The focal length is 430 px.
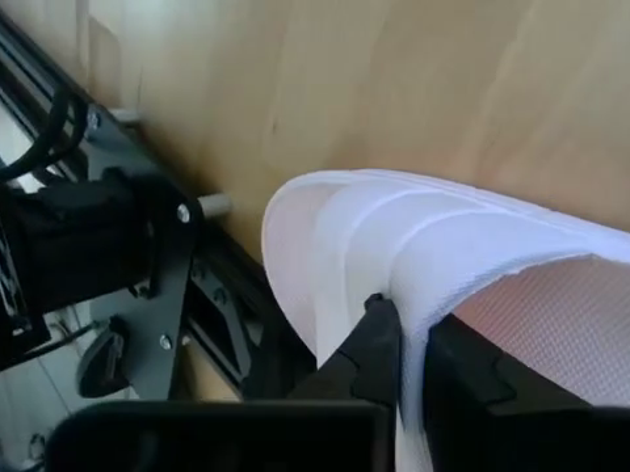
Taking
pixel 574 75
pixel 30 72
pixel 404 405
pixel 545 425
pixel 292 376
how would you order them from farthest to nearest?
pixel 30 72
pixel 292 376
pixel 574 75
pixel 404 405
pixel 545 425

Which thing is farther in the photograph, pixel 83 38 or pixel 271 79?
pixel 83 38

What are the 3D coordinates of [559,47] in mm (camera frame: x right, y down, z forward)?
(71, -55, 117)

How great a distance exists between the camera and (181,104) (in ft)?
0.844

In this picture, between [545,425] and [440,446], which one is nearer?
[545,425]

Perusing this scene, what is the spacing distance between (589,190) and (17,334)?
0.818ft

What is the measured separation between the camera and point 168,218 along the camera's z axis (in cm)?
24.6

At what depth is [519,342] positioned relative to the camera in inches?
5.20

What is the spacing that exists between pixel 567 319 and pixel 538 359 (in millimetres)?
17

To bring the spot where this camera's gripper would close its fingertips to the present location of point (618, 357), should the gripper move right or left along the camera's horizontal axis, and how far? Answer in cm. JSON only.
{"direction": "right", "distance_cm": 6.9}

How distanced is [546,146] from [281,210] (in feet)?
0.354

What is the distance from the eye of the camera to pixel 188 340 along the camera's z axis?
0.285 meters

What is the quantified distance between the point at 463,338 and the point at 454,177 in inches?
3.39

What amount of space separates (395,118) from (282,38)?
0.224ft

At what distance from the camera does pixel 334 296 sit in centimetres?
15.2

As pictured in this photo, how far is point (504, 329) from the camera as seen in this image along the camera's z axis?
13.4cm

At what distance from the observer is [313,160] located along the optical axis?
7.63 inches

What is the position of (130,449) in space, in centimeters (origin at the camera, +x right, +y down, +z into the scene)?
(-1.6, 1.8, 3.8)

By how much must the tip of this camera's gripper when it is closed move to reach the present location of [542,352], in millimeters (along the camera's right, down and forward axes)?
(52, 17, 20)

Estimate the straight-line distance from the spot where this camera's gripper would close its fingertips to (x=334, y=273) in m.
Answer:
0.047

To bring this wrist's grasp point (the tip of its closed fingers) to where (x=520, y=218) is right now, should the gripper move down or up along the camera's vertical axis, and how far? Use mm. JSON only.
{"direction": "up", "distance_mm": 25}

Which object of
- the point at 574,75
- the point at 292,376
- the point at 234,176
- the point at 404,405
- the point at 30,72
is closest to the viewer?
the point at 404,405

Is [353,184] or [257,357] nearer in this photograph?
[353,184]

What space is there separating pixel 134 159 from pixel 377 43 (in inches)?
6.73

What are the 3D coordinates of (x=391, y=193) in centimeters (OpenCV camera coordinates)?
(2.7, -1.5, 14.7)

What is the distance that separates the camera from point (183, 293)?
0.833ft

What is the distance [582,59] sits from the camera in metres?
0.114
